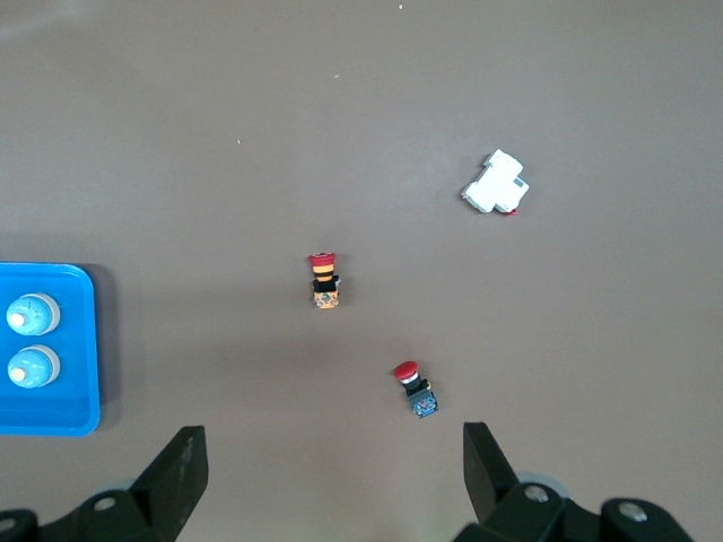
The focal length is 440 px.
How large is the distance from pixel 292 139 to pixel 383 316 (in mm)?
292

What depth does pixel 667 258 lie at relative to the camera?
633mm

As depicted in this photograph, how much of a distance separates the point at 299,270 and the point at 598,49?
0.524m

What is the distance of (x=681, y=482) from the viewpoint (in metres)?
0.674

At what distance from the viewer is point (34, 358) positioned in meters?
0.644

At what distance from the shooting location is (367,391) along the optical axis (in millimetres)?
671

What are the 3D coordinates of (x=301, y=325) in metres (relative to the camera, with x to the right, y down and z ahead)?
(-0.095, 0.080, 0.662)

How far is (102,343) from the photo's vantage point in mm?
674

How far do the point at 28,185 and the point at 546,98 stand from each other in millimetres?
768

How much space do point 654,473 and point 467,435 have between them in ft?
2.369

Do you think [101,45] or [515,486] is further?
[101,45]

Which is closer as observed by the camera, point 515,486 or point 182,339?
point 515,486

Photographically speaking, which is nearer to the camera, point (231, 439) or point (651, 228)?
point (651, 228)

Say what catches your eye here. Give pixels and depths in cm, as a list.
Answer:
- tray [68,351]: 67.6 cm
- bells [31,314]: 63.1 cm

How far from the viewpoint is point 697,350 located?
25.54 inches

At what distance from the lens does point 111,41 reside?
0.620m

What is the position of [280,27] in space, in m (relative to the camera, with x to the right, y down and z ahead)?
(-0.117, -0.346, 0.611)

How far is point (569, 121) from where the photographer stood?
615 mm
